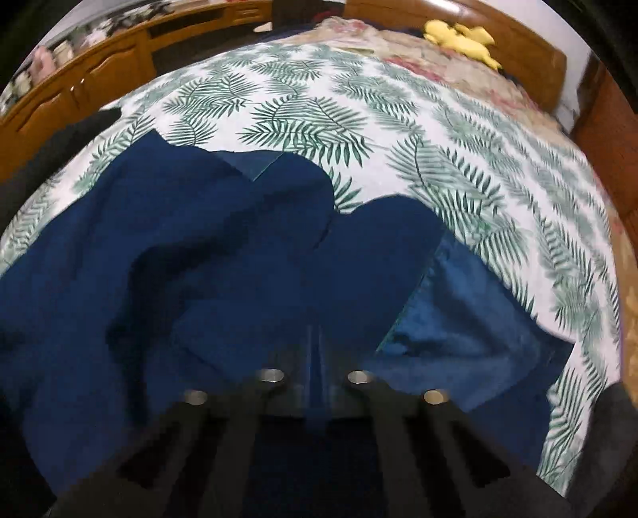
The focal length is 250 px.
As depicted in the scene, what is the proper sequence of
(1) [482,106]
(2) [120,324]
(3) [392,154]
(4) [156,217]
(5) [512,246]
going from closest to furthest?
(2) [120,324], (4) [156,217], (5) [512,246], (3) [392,154], (1) [482,106]

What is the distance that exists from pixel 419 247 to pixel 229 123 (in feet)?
0.905

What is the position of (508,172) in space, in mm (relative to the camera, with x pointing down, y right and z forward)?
(-138, 294, 260)

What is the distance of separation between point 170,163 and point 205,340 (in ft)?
0.559

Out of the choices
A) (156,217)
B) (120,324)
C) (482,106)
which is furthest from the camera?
(482,106)

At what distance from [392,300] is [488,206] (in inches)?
7.27

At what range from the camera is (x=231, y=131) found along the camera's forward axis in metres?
0.262

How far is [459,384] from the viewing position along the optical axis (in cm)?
11.7

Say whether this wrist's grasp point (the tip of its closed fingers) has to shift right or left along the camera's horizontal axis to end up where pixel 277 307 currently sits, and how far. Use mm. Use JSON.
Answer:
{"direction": "left", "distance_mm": 21}

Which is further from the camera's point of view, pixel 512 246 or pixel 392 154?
pixel 392 154

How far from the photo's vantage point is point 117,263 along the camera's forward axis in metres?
0.139

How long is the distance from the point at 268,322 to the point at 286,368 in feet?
0.171

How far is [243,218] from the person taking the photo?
16.7 centimetres

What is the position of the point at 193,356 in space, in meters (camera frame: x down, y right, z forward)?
(0.053, -0.068, 0.123)

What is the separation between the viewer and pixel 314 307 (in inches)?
5.60

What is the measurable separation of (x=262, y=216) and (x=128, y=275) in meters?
0.106

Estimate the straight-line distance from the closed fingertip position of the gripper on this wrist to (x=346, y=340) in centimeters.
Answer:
2.0

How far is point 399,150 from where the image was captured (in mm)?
254

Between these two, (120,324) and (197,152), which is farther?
(197,152)

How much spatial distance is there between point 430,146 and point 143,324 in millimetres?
355

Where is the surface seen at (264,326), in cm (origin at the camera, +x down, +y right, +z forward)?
(3.4, -2.7, 13.4)

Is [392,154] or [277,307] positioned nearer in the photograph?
[277,307]

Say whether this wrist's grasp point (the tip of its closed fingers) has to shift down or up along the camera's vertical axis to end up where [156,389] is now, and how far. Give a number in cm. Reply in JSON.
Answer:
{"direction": "down", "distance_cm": 3.6}

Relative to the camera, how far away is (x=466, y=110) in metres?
0.373

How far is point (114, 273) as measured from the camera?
13.4cm

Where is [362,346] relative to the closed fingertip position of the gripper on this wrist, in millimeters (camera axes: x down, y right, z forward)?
(9, 28, 3)

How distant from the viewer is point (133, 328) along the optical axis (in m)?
0.124
